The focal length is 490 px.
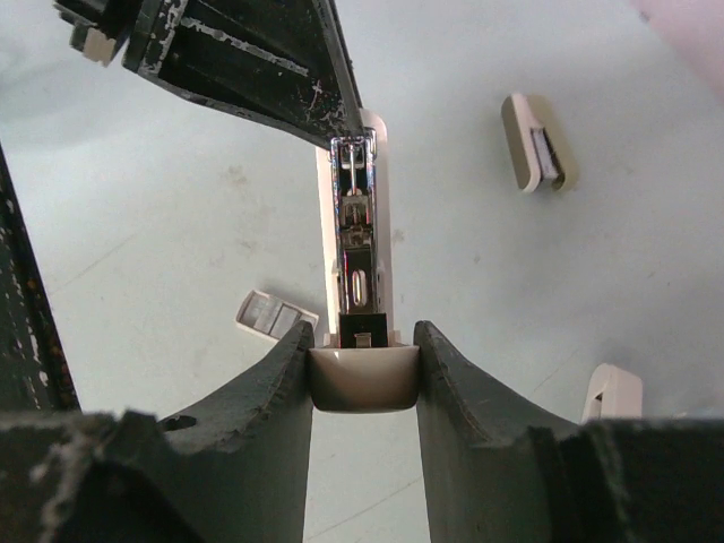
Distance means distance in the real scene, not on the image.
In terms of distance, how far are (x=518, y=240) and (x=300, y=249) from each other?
0.193m

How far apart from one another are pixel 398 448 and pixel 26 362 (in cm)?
26.6

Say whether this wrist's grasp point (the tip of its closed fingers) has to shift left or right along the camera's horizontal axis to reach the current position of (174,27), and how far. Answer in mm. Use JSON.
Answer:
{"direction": "left", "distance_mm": 55}

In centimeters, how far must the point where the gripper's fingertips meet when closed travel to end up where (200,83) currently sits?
9.7

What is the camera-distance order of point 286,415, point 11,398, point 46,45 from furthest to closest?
point 46,45 > point 11,398 > point 286,415

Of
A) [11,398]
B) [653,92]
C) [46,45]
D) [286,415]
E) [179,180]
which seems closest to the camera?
[286,415]

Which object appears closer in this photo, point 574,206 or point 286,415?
point 286,415

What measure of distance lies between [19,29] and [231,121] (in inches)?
8.70

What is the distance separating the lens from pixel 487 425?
0.231 feet

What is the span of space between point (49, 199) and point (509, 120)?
41.2 centimetres

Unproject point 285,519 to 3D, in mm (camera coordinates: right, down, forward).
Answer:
(-15, 48, 94)

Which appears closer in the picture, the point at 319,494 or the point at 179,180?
the point at 319,494

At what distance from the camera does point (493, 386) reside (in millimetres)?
92

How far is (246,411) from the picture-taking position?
0.081 metres

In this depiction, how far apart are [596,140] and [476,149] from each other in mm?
134

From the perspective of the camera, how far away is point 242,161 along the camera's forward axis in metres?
0.427

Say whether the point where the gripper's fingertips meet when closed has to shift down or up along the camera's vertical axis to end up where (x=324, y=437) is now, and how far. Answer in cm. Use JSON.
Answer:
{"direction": "down", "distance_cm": 9.9}

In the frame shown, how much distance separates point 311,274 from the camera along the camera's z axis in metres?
0.392

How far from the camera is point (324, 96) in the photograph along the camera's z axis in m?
0.172

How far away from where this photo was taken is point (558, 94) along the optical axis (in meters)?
0.516

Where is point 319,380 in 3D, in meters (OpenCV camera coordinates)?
(-0.010, 0.026, 0.116)

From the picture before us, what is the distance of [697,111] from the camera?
0.539m

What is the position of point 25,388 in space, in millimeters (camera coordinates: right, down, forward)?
(-228, 79, 328)

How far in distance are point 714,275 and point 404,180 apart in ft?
0.995

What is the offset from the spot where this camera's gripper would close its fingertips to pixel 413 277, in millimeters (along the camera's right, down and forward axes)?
(42, -13, 253)

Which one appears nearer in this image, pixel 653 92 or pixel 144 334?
pixel 144 334

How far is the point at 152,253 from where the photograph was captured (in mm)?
381
